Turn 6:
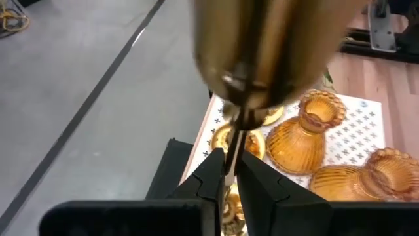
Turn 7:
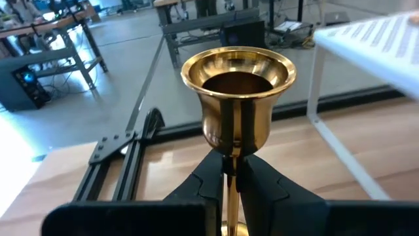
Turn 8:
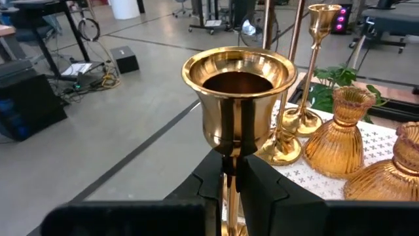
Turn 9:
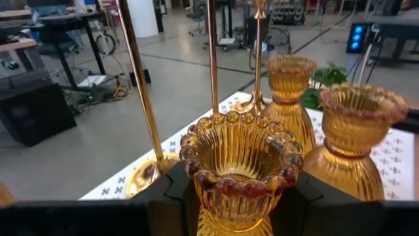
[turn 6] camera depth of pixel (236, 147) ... 0.09 meters.
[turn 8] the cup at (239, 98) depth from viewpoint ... 0.07 meters.
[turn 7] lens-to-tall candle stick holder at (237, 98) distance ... 0.07 meters.
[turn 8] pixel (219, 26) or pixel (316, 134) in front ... Pixel (316, 134).
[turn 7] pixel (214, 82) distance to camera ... 0.09 meters.
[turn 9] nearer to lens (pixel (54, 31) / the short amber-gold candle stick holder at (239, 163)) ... The short amber-gold candle stick holder at (239, 163).
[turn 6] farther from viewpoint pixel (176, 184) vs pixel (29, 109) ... Pixel (29, 109).
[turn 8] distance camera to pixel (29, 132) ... 1.92 meters.
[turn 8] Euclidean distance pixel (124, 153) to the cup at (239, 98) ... 1.80 meters.
